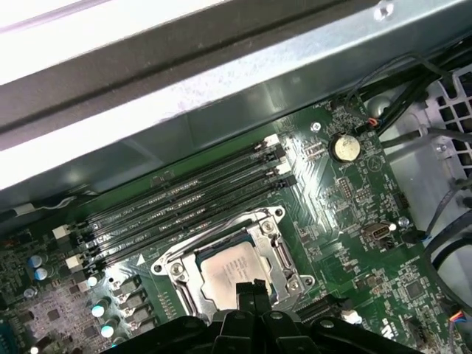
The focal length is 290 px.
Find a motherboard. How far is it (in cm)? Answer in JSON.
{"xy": [296, 206], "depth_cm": 21.6}
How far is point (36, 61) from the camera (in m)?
0.22
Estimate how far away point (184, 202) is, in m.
0.20
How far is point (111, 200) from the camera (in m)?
0.20
